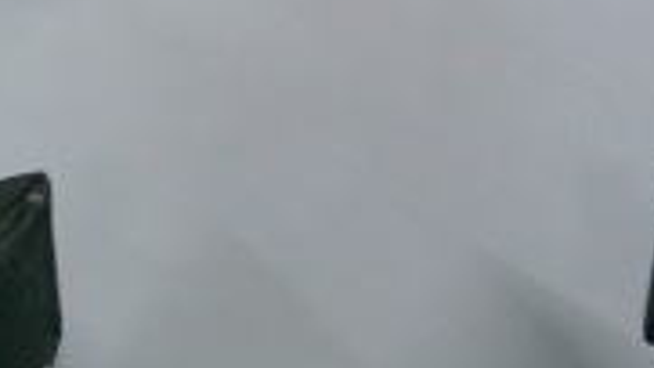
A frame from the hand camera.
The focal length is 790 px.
Query: How far does the camera sit from the surface at column 149, row 297 in mm? Just the number.
Result: 119
Query: Estimate the camera's range to the surface at column 435, row 315. (Unit: mm) Just the number.
Result: 120
Query: Find the real distance, not the image one, between the surface at column 168, row 218 and the surface at column 23, row 27. (Unit: mm) Just the number.
Result: 50
Query: distance camera the surface at column 23, row 27
(Unit: mm) Just the number.
Result: 143
